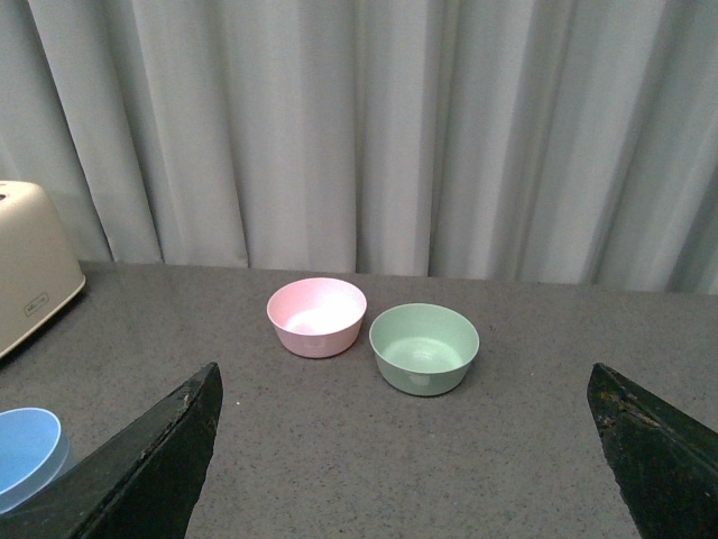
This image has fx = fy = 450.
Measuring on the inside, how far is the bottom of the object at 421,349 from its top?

4.3 centimetres

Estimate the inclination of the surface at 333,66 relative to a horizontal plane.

88°

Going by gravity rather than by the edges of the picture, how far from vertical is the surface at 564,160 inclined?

2°

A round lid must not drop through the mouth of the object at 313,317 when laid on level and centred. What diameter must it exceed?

11.8 centimetres

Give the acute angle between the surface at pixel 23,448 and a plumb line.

14°

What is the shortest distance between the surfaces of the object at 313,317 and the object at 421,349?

1.3 centimetres

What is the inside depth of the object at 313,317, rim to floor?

4.5 centimetres

